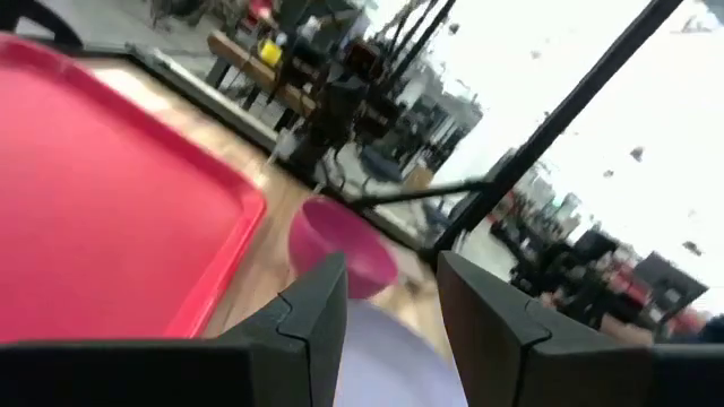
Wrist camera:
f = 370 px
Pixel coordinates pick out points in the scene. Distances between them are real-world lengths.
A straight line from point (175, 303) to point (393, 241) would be 21.8 in long.
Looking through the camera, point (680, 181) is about 125.8 in away.
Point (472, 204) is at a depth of 31.6 in.
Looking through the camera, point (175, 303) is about 11.5 in away.
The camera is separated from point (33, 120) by 14.0 in.
